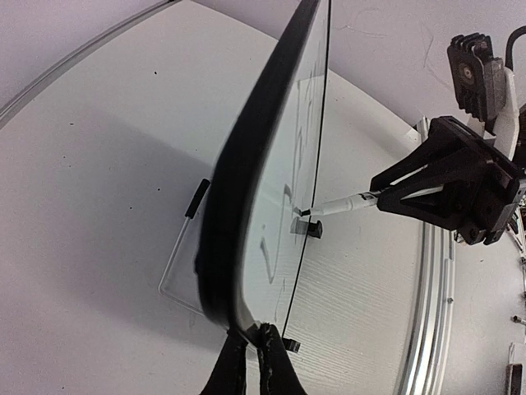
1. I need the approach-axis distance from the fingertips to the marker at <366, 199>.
9.6 cm.
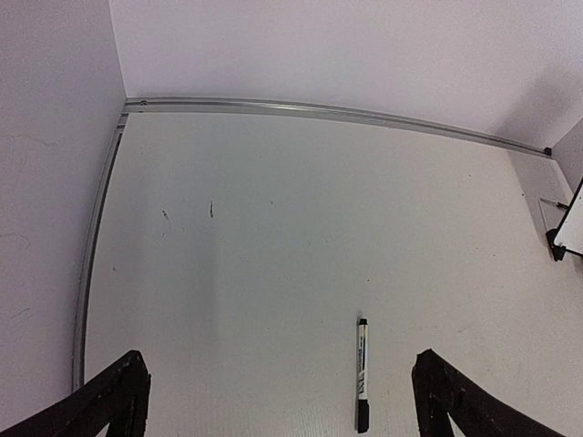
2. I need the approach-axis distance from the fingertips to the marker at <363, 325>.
20.5 cm.
